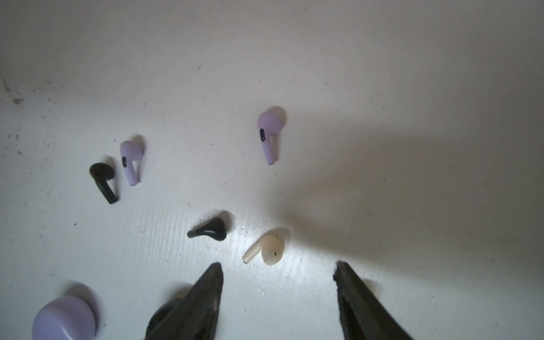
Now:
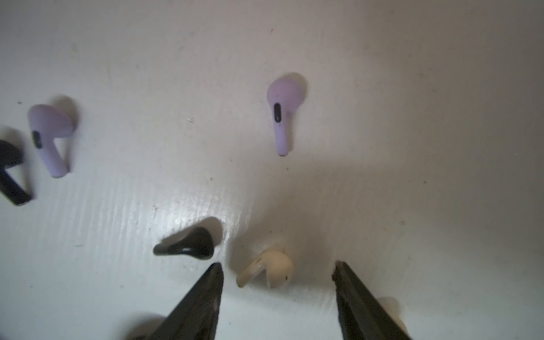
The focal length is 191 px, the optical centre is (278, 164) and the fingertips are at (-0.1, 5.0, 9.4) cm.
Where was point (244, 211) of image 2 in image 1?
[247, 206]
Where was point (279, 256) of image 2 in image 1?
[272, 239]
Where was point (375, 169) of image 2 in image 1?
[342, 171]
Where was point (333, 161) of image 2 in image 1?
[308, 166]
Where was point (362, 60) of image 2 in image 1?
[325, 92]
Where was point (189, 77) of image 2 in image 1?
[209, 116]
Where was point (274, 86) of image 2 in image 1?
[261, 117]
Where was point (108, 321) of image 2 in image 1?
[157, 287]
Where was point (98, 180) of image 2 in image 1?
[155, 186]
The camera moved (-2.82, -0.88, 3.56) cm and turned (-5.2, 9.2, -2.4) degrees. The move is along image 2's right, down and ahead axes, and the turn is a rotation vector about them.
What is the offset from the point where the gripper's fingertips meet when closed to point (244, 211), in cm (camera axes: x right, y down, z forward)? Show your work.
In image 1: (247, 206)
Lens distortion: small
Without the rotation = (247, 206) rotated by (5.2, -9.2, 2.4) degrees = (214, 187)
Shift in x = 214 - 244 = -30 px
Pixels from centre = 214 - 278 = -64 px
Depth = (focal length × move right - pixels from centre × move ahead) / shift = (191 × (-2.82) - (-64) × 3.56) / (-30) = (-538.62 - (-227.84)) / (-30) = -310.78 / (-30) = 10.4 cm
Right of the camera ≈ -1.8 cm
Down from the camera ≈ 2.4 cm
Offset = (right, down, depth) - fingertips = (-1.8, 2.4, 10.4) - (-0.1, 5.0, 9.4) = (-1.7, -2.6, 1.0) cm
Is that point where the fingertips would close? no
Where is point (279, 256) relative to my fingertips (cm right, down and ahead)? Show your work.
In image 1: (272, 239)
Lens distortion: small
Without the rotation = (272, 239) rotated by (5.2, -9.2, 2.4) degrees = (239, 220)
Shift in x = 239 - 279 = -40 px
Pixels from centre = 239 - 278 = -39 px
Depth = (focal length × move right - pixels from centre × move ahead) / shift = (191 × (-2.82) - (-39) × 3.56) / (-40) = (-538.62 - (-138.84)) / (-40) = -399.78 / (-40) = 10.0 cm
Right of the camera ≈ 0.0 cm
Down from the camera ≈ 4.5 cm
Offset = (right, down, depth) - fingertips = (0.0, 4.5, 10.0) - (-0.1, 5.0, 9.4) = (0.1, -0.5, 0.6) cm
Is that point where the fingertips would close? maybe
